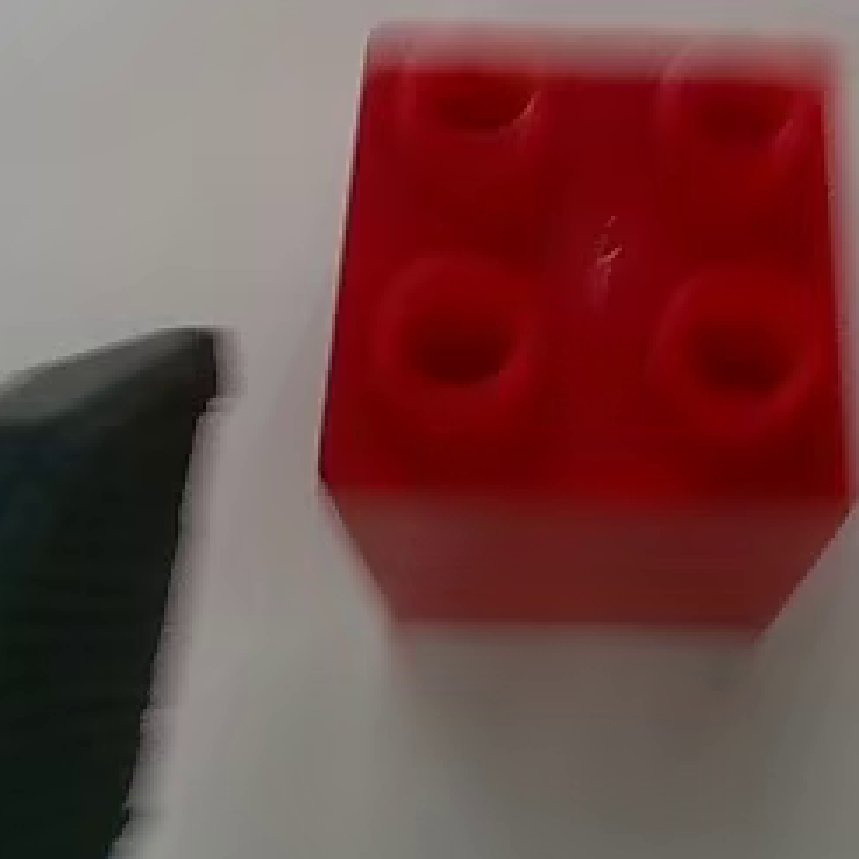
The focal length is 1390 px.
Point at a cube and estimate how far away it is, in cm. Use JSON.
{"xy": [588, 319], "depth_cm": 9.7}
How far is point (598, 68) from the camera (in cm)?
10.4
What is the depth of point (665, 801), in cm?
11.7
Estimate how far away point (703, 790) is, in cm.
11.7
